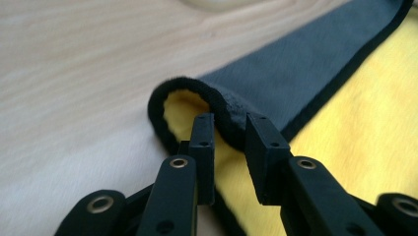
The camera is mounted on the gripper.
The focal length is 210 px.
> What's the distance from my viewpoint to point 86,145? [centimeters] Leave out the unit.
12.1
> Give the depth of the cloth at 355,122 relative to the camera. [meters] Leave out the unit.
0.166
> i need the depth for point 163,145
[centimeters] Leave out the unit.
11.9
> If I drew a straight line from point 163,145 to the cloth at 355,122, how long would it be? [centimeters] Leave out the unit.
14.8
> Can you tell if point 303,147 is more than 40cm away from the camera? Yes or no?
No.
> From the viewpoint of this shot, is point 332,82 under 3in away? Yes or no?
No.
